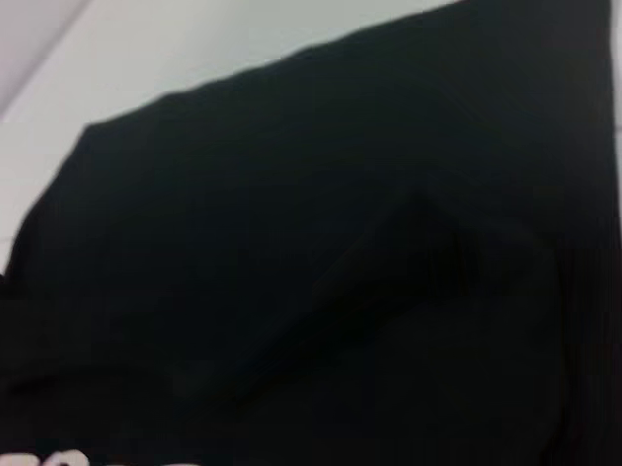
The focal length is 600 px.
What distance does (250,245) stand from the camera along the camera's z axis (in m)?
0.41

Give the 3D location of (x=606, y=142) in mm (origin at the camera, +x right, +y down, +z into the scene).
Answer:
(153, -47, 312)

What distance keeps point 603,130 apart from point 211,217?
0.27 m

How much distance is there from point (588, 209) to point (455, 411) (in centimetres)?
11.9

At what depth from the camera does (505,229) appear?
1.007ft

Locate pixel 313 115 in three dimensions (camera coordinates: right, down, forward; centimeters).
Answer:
(0.2, -9.3, 46.9)

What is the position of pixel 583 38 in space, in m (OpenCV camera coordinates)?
(0.166, -0.119, 0.368)

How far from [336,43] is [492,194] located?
251 millimetres

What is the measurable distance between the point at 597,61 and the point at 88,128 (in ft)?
1.77

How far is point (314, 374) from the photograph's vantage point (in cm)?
31.2

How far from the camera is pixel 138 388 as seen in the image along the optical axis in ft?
1.23

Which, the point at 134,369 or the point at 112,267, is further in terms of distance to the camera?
the point at 112,267

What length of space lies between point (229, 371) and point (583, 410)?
0.19 m

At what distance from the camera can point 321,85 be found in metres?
0.49

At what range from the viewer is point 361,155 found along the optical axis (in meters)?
0.41

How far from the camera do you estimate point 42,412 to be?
0.41 meters

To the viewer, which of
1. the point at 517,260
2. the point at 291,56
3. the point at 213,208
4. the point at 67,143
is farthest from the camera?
the point at 67,143

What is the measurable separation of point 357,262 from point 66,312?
25.5 centimetres

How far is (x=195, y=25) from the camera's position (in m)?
0.72

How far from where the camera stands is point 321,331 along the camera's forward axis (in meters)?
0.33

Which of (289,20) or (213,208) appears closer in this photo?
(213,208)

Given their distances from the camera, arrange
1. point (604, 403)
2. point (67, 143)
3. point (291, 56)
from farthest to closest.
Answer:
point (67, 143) → point (291, 56) → point (604, 403)

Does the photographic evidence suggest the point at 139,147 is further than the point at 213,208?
Yes
